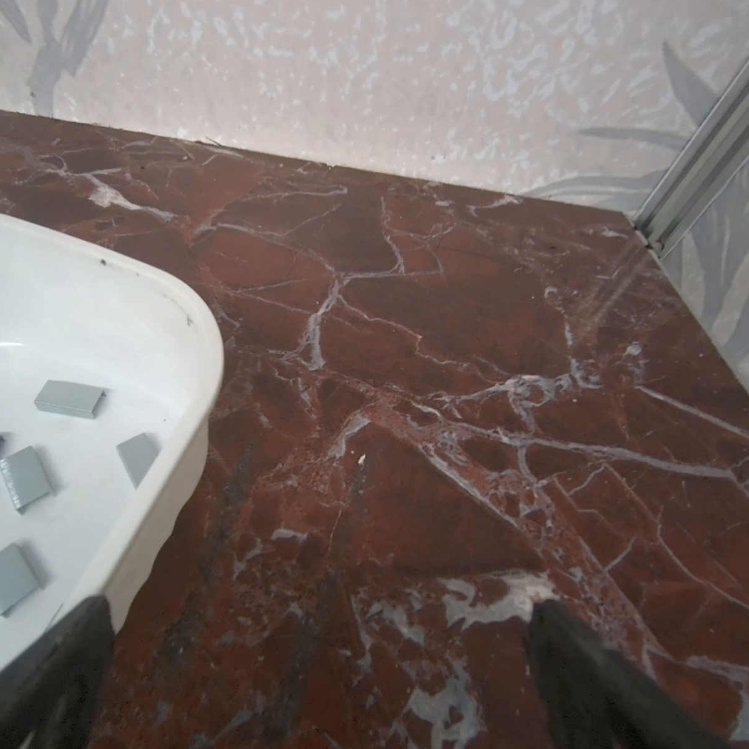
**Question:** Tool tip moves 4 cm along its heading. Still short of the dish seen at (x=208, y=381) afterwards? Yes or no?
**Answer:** yes

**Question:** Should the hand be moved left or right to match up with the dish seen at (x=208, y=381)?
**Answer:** left

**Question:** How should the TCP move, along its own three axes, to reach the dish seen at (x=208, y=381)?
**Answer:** left 3.2 cm / up 2.5 cm / forward 5.9 cm

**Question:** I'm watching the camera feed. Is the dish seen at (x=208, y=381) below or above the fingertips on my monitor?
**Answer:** above

